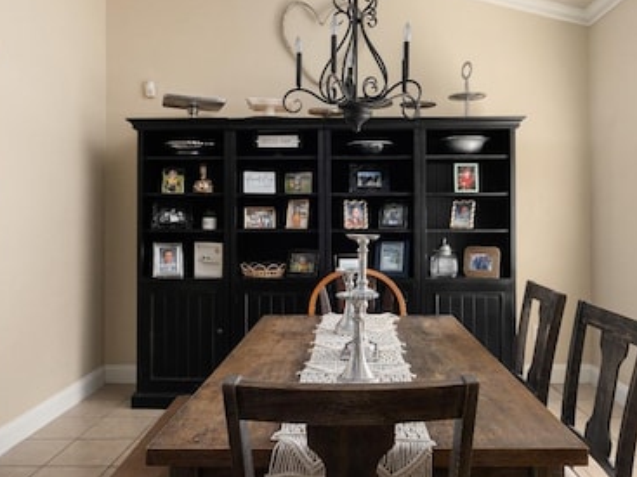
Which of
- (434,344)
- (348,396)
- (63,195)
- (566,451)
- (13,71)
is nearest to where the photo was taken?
(348,396)

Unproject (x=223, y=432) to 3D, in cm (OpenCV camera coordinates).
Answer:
(-23, 47, 146)

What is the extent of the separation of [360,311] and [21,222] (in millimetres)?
2527

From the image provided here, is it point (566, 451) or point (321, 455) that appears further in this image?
point (566, 451)

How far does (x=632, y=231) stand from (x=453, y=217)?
1.18m

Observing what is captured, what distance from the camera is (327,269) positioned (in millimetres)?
4141

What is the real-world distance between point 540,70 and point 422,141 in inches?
49.7

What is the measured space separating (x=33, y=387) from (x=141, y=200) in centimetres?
135

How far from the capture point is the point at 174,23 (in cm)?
458

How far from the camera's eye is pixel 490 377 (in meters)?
1.95

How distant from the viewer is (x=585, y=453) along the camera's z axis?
135cm

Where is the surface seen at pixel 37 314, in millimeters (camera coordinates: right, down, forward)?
(-1707, 461, 3720)

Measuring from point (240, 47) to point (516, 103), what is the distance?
85.6 inches

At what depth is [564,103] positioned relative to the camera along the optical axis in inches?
178

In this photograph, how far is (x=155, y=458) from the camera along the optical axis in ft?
4.45

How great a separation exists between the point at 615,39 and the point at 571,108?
614 millimetres

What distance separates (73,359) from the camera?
4204 mm

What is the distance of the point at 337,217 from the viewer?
14.5 ft

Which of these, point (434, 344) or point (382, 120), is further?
point (382, 120)

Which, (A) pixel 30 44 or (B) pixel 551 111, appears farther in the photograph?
(B) pixel 551 111

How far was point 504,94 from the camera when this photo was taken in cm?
452

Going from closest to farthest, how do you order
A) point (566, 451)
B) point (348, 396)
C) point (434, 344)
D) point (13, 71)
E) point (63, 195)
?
point (348, 396) < point (566, 451) < point (434, 344) < point (13, 71) < point (63, 195)

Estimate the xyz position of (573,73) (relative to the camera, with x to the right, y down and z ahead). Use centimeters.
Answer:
(199, -128, 451)
